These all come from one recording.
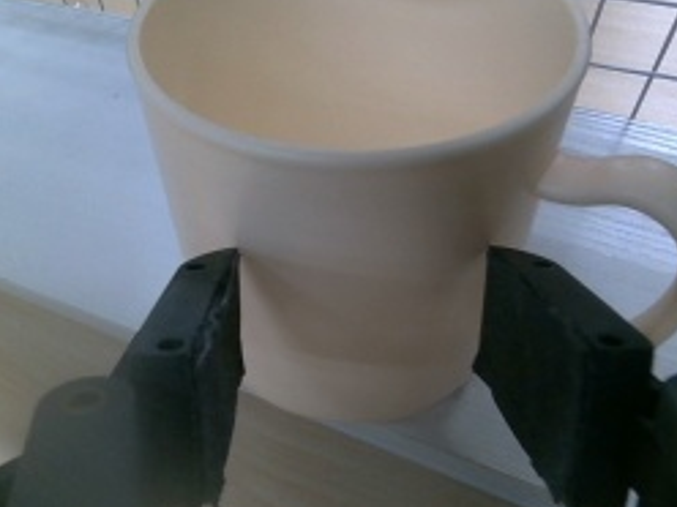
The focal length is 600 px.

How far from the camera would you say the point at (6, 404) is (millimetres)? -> 174 mm
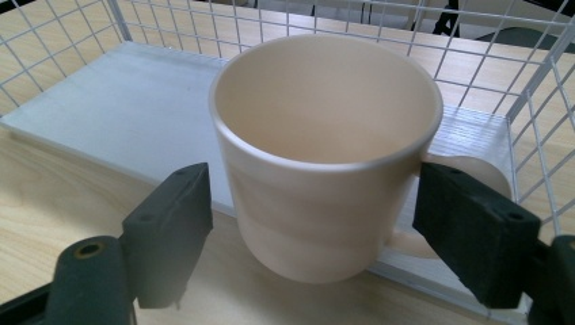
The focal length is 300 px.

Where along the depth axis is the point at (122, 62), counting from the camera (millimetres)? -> 309 mm
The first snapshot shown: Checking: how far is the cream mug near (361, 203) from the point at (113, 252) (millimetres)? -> 134 mm
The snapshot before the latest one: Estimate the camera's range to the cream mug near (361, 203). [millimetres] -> 84 mm
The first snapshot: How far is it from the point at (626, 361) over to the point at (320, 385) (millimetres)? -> 79 mm
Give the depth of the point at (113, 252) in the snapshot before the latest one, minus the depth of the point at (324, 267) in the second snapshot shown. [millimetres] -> 67 mm
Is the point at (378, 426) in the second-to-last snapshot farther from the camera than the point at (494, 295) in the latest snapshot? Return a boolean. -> true
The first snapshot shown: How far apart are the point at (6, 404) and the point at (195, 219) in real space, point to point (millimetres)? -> 113 mm
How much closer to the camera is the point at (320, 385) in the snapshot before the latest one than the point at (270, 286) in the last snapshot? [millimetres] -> 28 mm
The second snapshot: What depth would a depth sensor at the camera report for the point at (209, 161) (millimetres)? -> 208 mm
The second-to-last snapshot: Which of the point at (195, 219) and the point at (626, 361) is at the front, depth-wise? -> the point at (626, 361)
